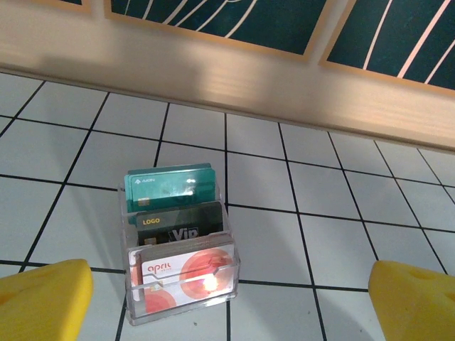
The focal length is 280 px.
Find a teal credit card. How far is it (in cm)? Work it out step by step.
Position in the image: (163, 187)
Edge pixels: (125, 192), (215, 182)
Apparent span = sqrt((215 - 125)**2 + (192 - 182)**2) = 91 px
Real span ~ 9.1 cm
Depth = focal length * real span / apparent span = 280 * 9.1 / 91 = 28.0 cm
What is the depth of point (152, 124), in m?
0.438
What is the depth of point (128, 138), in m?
0.408
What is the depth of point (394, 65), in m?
0.482
